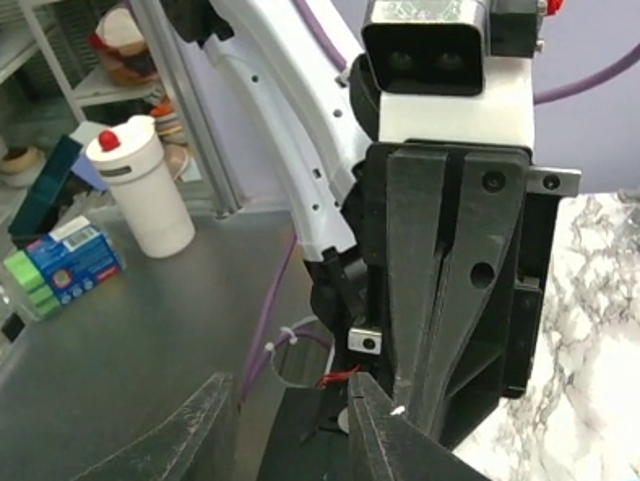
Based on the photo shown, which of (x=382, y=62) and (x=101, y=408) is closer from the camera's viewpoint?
(x=382, y=62)

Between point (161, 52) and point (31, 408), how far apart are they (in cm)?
43.6

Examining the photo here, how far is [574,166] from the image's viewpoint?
77.8 cm

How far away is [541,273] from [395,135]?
8.0cm

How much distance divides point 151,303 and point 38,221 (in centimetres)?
149.0

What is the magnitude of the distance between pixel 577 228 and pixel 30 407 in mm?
640

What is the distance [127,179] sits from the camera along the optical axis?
77.3cm

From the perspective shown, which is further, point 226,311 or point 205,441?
point 226,311

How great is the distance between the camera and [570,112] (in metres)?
0.74

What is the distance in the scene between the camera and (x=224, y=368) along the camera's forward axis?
0.67 metres

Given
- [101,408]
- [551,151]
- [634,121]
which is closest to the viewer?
[101,408]

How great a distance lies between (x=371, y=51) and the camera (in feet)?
0.77

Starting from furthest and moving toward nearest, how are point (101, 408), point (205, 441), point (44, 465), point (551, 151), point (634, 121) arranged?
1. point (551, 151)
2. point (634, 121)
3. point (101, 408)
4. point (44, 465)
5. point (205, 441)

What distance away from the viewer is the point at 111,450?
0.61 meters

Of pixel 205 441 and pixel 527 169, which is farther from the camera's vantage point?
pixel 527 169

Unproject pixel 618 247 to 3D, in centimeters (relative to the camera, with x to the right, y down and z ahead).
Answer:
(31.5, 0.8, 67.5)

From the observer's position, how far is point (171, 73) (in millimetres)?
792

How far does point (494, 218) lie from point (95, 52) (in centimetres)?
249.3

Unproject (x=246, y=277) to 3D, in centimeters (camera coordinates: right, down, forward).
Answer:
(-9.1, 4.6, 78.3)

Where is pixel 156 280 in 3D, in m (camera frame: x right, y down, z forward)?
(-0.211, 0.052, 0.821)

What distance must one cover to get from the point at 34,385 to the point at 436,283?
0.63 m

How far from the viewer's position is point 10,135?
288.4cm

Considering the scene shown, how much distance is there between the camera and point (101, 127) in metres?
2.56
